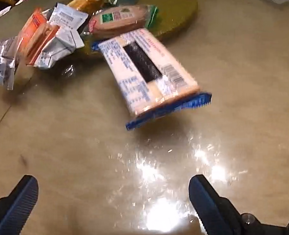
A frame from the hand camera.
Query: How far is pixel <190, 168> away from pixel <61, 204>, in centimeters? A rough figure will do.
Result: Somewhere around 12 centimeters.
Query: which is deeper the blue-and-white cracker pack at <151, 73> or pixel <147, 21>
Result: The more distant is pixel <147, 21>.
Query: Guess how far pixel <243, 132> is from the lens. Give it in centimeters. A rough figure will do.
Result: I'd estimate 17 centimeters.
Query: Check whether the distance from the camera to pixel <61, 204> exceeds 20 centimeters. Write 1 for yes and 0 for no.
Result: 0
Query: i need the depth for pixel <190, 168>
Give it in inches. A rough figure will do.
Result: Estimated at 6 inches.
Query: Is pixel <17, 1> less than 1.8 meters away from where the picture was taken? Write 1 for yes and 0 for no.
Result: 1
